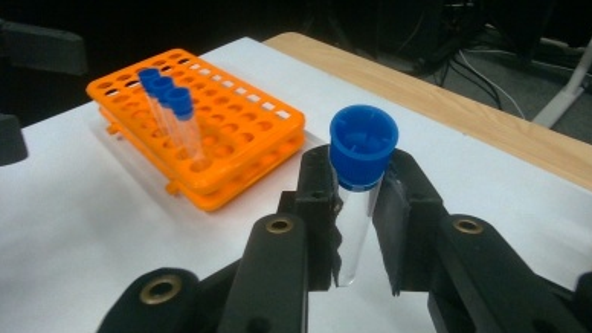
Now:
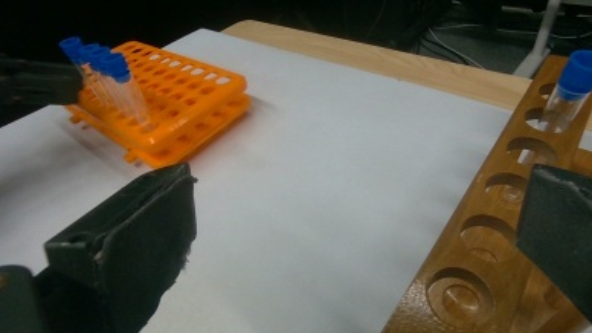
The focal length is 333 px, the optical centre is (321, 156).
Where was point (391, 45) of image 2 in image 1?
[420, 63]
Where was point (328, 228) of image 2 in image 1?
[395, 314]
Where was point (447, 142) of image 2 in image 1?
[524, 222]
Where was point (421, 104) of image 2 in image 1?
[492, 169]
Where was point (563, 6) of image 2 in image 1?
out of view
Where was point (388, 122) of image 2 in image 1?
[455, 186]
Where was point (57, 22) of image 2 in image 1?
[93, 4]
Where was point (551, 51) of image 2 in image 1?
[584, 90]
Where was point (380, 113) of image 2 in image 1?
[446, 173]
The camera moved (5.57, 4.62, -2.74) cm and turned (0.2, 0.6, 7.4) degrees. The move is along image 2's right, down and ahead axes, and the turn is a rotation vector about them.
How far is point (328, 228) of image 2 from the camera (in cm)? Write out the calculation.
Same point in image 1: (395, 314)
Lens distortion: small
Corrected for the turn = (395, 314) rotated by (-0.2, -0.6, -7.4) degrees = (411, 304)
Parallax in x = 411 - 328 = 83 px
Pixels from centre = 411 - 321 = 90 px
Depth = (focal length × move right - pixels from centre × move ahead) / parallax = (333 × 5.57 - 90 × (-2.74)) / 83 = (1854.81 - (-246.6)) / 83 = 2101.41 / 83 = 25.3 cm
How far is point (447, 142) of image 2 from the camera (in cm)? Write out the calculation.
Same point in image 1: (524, 222)
Lens distortion: small
Corrected for the turn = (524, 222) rotated by (-0.2, -0.6, -7.4) degrees = (526, 196)
Parallax in x = 526 - 447 = 79 px
Pixels from centre = 526 - 321 = 205 px
Depth = (focal length × move right - pixels from centre × move ahead) / parallax = (333 × 5.57 - 205 × (-2.74)) / 79 = (1854.81 - (-561.7)) / 79 = 2416.51 / 79 = 30.6 cm
